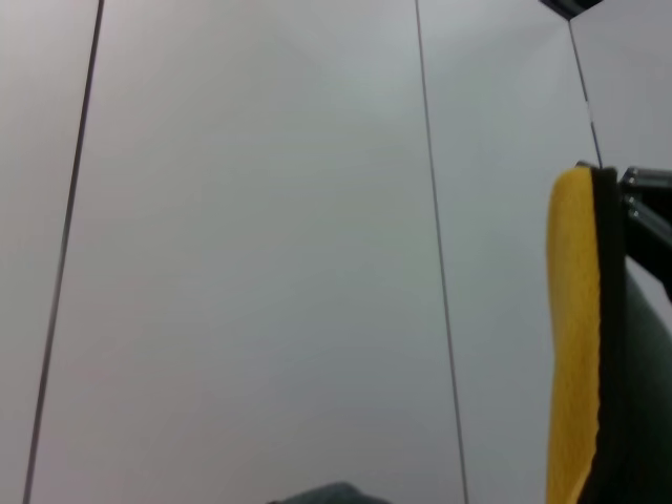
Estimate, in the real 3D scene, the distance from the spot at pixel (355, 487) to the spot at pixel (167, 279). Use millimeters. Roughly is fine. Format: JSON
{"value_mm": 226}

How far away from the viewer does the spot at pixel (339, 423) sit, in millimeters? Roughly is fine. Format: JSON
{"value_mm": 532}

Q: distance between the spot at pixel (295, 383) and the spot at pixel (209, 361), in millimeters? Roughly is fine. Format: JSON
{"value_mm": 77}

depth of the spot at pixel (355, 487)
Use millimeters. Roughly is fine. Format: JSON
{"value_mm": 522}

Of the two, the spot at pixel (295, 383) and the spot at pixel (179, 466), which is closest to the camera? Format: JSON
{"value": "spot at pixel (179, 466)"}

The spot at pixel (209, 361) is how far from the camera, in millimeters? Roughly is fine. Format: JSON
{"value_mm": 480}

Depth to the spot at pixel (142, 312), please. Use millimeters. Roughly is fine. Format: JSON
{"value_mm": 462}

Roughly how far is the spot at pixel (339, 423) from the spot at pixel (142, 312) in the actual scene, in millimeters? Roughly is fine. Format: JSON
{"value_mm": 187}

